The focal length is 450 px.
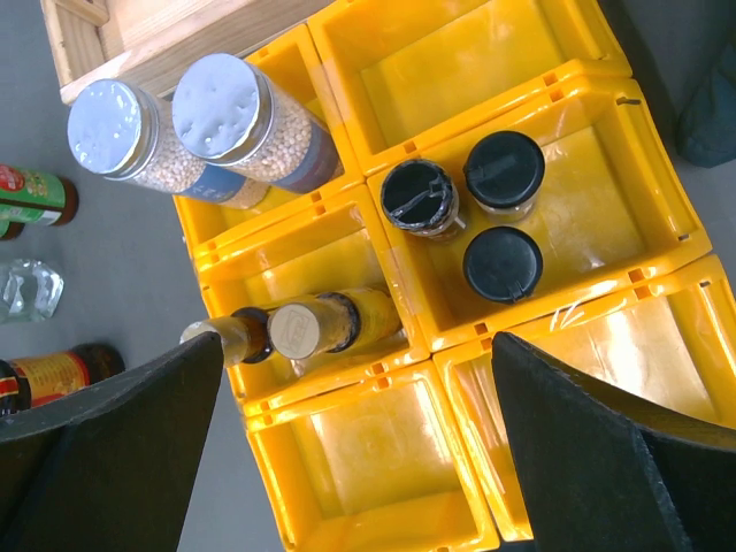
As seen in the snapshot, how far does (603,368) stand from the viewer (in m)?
0.318

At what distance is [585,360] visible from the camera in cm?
32.1

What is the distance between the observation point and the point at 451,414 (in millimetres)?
276

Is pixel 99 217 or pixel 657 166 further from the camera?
pixel 99 217

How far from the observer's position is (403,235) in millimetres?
286

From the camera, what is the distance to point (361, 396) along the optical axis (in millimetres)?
292

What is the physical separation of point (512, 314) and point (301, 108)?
7.22 inches

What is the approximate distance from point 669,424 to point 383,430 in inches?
12.17

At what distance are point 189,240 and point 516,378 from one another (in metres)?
0.328

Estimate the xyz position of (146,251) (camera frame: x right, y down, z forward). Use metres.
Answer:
(-0.218, -0.028, 0.441)

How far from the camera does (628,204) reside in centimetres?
31.0

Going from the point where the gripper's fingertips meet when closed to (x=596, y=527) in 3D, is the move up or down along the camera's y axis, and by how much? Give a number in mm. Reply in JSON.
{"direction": "down", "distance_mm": 26}

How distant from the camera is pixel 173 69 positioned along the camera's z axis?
400 millimetres

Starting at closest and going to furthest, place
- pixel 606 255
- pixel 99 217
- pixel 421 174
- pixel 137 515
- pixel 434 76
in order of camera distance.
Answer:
pixel 137 515
pixel 421 174
pixel 606 255
pixel 434 76
pixel 99 217

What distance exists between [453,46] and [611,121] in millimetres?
134

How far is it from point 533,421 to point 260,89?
0.207 meters

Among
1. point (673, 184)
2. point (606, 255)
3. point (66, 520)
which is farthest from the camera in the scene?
point (606, 255)

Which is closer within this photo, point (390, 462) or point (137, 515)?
point (137, 515)

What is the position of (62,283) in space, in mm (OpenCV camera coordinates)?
(-324, 4, 473)

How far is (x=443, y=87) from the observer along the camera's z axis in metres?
0.352

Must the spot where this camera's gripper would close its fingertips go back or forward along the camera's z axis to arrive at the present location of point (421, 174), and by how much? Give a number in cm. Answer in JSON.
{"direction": "forward", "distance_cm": 10.1}

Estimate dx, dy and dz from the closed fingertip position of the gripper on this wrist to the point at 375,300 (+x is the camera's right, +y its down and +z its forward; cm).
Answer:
(0.9, -0.6, 15.1)

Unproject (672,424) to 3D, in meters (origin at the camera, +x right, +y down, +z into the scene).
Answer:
(0.052, 0.025, 0.076)

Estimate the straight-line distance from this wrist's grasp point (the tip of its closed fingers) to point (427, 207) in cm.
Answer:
12.2

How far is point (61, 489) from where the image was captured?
0.069 metres

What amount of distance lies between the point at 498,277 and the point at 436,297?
0.070 meters

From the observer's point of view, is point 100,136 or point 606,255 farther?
point 606,255
